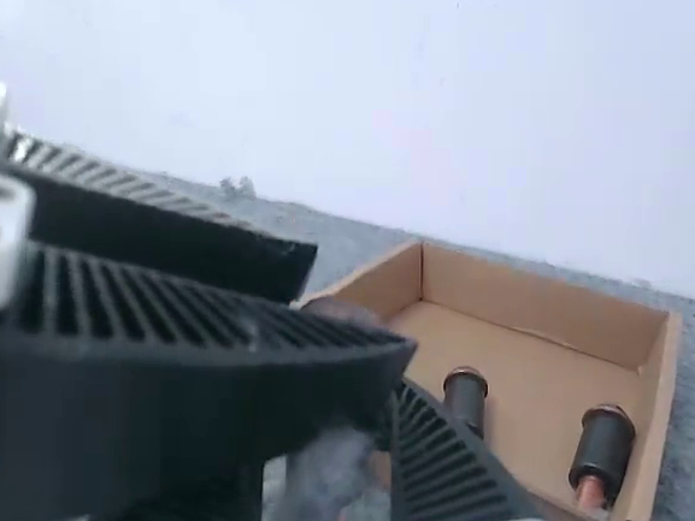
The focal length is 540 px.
Input: Could you tell me how far apart point (413,418) and point (573,315) really are (inches)?
Output: 8.5
Input: Point (592,72) or point (281,221), farther from camera?
Output: point (281,221)
Input: is point (413,418) nearer to camera compared to point (573,315)
Answer yes or no.
Output: yes
Input: If I'm looking through this camera, how far away is point (268,95) (inches)?
Output: 18.9
